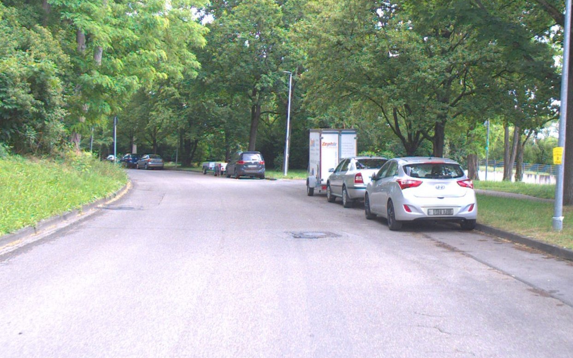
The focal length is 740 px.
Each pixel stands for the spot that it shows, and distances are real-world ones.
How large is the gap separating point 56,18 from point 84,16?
267cm

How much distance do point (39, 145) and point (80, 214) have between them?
30.4ft

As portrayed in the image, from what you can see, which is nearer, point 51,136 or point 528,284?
point 528,284

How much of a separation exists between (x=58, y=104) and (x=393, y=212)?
12.0 metres

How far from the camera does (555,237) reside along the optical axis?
1235 cm

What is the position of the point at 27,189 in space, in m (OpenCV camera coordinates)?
(-5.93, 0.23, 17.72)

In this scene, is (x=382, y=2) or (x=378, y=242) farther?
(x=382, y=2)

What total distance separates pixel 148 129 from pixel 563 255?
234ft

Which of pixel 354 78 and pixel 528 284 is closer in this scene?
pixel 528 284

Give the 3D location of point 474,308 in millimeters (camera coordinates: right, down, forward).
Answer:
(1923, 1274, 7563)

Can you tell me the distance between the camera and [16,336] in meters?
6.55

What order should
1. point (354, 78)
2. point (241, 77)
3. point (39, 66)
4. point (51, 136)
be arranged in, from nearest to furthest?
point (39, 66) → point (51, 136) → point (354, 78) → point (241, 77)

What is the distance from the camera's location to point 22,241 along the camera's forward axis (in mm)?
12709

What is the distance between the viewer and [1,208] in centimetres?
1409

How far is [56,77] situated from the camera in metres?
25.2

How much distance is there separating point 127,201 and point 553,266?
50.9 ft

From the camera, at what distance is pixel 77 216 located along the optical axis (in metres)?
17.1

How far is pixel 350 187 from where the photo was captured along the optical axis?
21490 millimetres

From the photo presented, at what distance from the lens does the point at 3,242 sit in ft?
38.7

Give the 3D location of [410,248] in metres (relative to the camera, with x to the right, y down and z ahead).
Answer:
(2.09, 1.12, 12.49)

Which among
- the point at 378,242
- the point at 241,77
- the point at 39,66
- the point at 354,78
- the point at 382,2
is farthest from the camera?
the point at 241,77

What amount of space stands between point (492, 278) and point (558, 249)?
8.47ft

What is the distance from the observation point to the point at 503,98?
29.1 meters
